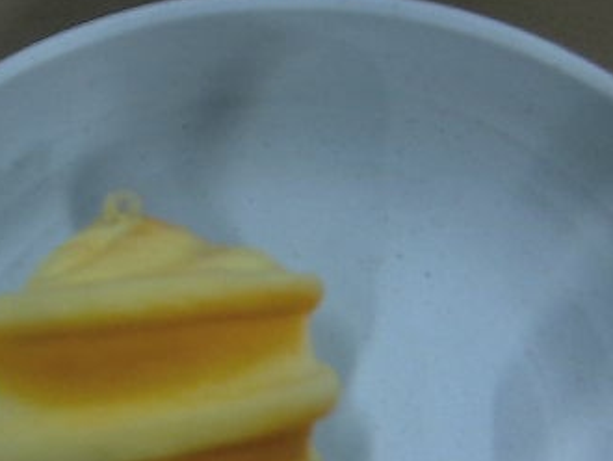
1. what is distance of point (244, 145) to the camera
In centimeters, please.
about 16.4 cm
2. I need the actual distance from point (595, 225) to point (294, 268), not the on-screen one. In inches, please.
about 2.3 in
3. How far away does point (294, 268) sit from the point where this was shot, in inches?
about 6.7 in
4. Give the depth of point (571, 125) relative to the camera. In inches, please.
about 6.3 in
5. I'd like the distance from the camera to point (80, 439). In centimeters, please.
about 11.8 cm
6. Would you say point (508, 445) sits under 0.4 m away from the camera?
yes
